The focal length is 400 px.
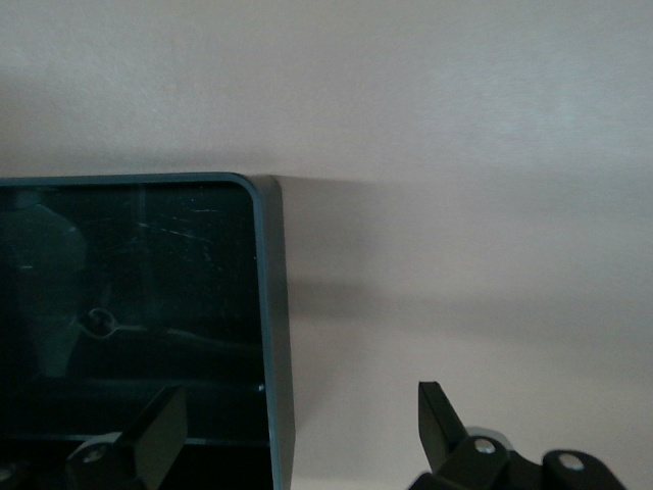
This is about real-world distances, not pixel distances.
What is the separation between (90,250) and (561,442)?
1.260 feet

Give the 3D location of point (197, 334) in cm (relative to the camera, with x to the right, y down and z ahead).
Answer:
(-9.7, 6.5, 29.1)

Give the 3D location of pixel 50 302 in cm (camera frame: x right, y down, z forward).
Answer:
(-20.9, 4.2, 29.3)

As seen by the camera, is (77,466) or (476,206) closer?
(77,466)

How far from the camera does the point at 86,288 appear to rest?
0.288 meters

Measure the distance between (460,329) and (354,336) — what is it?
77 millimetres

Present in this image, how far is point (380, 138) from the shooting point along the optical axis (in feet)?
0.835

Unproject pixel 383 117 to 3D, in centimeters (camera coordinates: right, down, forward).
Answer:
(3.4, -8.2, 25.1)

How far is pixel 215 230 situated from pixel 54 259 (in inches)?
4.91

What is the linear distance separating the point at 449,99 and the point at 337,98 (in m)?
0.070

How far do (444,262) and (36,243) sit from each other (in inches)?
11.45

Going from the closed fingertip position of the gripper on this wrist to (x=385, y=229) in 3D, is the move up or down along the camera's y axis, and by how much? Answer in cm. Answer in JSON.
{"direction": "up", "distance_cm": 7.2}

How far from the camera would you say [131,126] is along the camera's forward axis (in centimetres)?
26.3

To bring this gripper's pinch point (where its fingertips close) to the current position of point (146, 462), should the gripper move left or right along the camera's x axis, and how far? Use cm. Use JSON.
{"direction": "left", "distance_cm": 4.4}

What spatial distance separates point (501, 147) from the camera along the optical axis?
0.823 feet

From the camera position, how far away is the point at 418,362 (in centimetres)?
29.6

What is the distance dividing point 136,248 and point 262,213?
0.137 m

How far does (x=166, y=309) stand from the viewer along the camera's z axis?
11.35 inches

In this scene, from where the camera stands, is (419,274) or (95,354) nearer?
(419,274)

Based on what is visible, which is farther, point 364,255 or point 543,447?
point 543,447

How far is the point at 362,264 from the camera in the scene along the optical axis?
27.8 cm

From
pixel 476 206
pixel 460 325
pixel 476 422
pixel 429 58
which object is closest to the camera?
pixel 429 58

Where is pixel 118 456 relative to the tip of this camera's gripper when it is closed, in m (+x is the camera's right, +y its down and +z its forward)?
(-0.045, -0.004, -0.060)

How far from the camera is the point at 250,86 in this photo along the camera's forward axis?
252mm

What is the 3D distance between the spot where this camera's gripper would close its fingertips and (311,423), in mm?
174

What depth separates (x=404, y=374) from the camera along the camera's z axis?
299 millimetres

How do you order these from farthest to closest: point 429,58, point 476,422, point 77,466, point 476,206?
point 476,422
point 476,206
point 429,58
point 77,466
